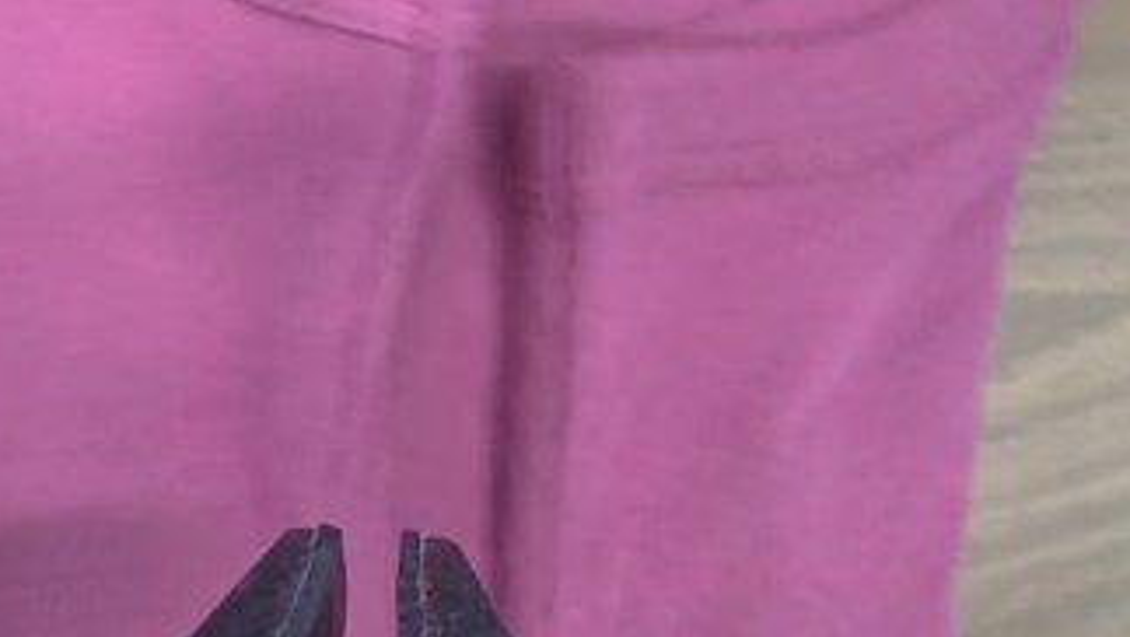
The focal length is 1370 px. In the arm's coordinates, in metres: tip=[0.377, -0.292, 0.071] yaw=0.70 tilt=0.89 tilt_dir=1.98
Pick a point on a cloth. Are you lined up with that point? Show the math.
Cloth: at (425, 36)
Going straight down, the gripper lands at: (272, 507)
Gap right in the image ≈ 0.022 m
Gap up in the image ≈ 0.066 m
Image right, in the arm's axes = (cos(yaw), sin(yaw)) = (cos(0.70), sin(0.70)) = (0.765, 0.644)
Image up, in the arm's axes = (-sin(yaw), cos(yaw)) = (-0.644, 0.765)
Move = gap right × image right + gap up × image up = 0.022 × (0.765, 0.644) + 0.066 × (-0.644, 0.765) = (-0.026, 0.065) m
Target = tip + move = (0.377, -0.292) + (-0.026, 0.065) = (0.351, -0.227) m
Distance to move = √((-0.026)² + 0.065²) = 0.070 m
Lined up (within 0.02 m)? 0.070 ≥ 0.02, so no
